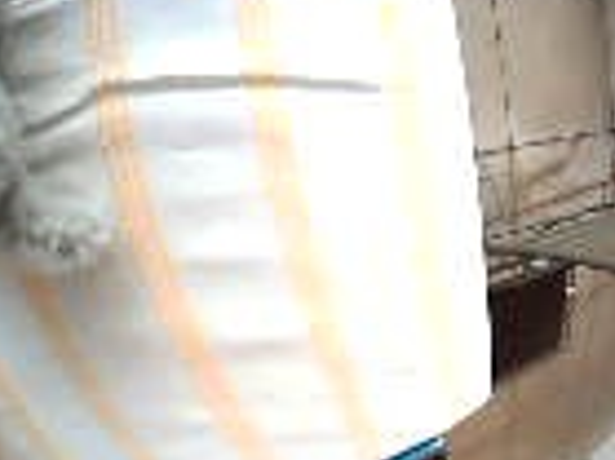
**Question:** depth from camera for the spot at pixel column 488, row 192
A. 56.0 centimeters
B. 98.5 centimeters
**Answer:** B. 98.5 centimeters

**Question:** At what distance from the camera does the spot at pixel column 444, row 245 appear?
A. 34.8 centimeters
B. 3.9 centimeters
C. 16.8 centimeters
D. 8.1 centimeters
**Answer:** C. 16.8 centimeters

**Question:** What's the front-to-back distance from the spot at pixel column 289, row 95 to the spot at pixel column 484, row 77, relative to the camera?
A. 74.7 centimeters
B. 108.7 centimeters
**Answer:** A. 74.7 centimeters

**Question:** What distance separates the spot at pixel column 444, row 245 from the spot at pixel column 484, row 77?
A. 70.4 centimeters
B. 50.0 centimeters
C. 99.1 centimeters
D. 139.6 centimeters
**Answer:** C. 99.1 centimeters

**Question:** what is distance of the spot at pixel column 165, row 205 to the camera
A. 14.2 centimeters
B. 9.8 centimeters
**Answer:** A. 14.2 centimeters

